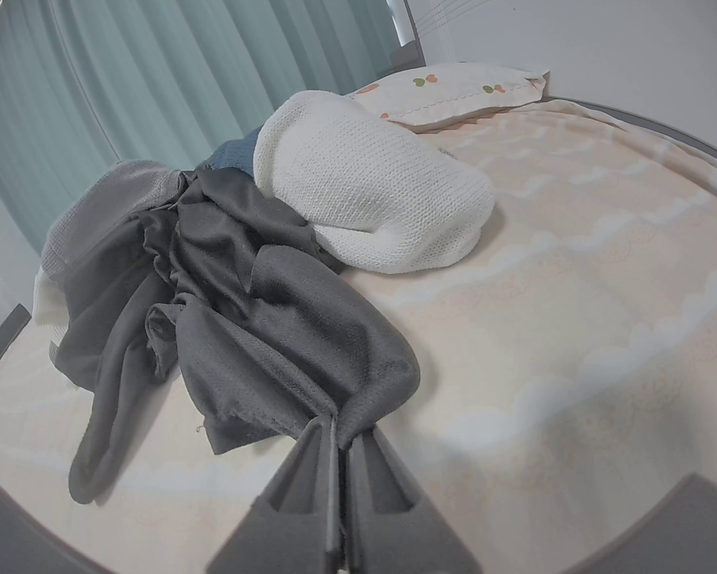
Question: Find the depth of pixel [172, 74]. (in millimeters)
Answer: Approx. 848 millimeters

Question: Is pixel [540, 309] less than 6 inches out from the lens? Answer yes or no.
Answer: Yes

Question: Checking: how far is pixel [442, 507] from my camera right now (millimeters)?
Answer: Approx. 66 millimeters

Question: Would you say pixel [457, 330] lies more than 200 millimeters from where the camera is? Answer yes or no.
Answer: No

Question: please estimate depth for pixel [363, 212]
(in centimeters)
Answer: Approx. 14 centimeters

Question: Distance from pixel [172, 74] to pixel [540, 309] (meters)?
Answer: Approx. 1.68 meters

